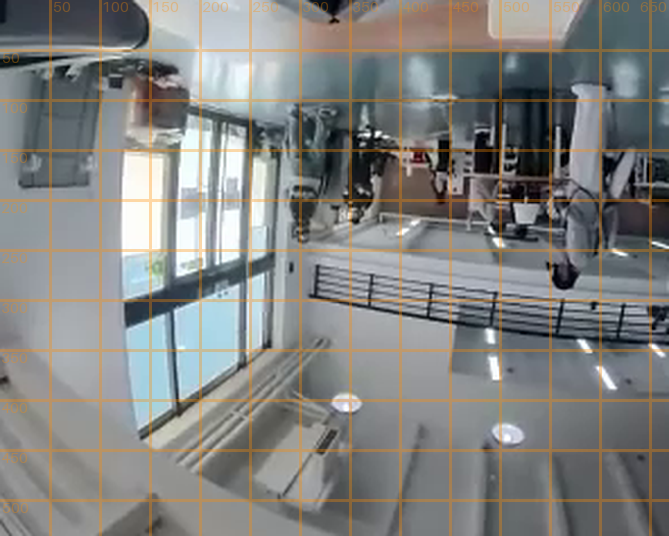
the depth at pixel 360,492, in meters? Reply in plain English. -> The camera is separated from pixel 360,492 by 5.44 m.
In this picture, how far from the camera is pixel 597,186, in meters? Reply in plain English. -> From the viewpoint of this photo, pixel 597,186 is 2.09 m away.
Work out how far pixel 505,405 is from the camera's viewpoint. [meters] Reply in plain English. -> The depth of pixel 505,405 is 6.35 m.
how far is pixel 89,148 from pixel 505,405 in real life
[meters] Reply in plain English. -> The distance of pixel 505,405 from pixel 89,148 is about 7.72 m.
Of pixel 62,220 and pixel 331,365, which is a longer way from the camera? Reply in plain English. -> Between pixel 62,220 and pixel 331,365, the more distant from the lens is pixel 331,365.
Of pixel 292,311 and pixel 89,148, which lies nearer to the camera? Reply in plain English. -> Of pixel 292,311 and pixel 89,148, the shallower in depth is pixel 89,148.
